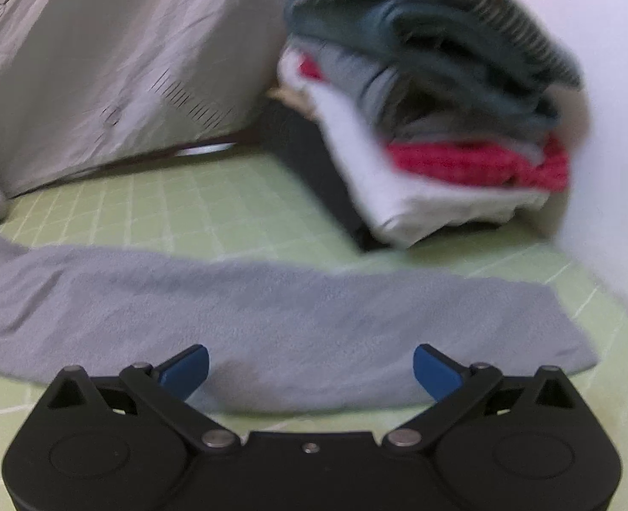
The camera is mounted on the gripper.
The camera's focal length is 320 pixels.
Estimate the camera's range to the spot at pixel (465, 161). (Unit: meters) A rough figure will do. Looks like 0.21 m.
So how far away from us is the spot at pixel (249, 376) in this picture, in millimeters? 149 mm from the camera.
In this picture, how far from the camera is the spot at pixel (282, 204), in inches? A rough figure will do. Maybe 12 in.
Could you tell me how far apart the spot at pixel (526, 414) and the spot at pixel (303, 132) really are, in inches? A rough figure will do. Somewhere around 13 in.
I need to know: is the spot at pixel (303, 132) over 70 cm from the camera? No
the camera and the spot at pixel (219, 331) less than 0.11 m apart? No
